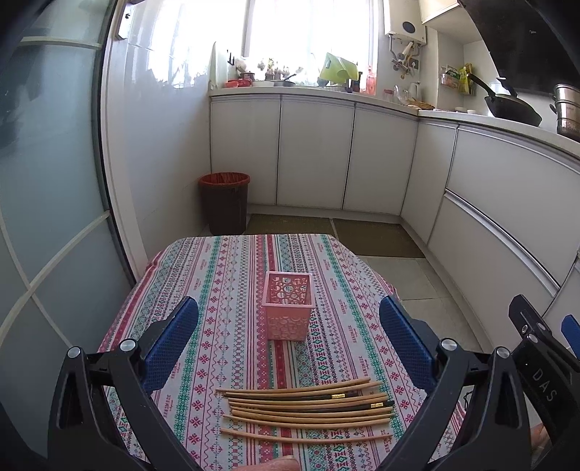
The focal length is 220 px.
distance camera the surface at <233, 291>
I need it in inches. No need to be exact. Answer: Approximately 18 inches
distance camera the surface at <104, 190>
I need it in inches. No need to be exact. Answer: Approximately 13 inches
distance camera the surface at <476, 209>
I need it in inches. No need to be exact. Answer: Approximately 25 inches
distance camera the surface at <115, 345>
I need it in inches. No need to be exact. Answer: Approximately 11 inches
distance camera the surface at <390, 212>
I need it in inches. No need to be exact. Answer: Approximately 53 inches
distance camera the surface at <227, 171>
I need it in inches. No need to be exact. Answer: Approximately 49 inches
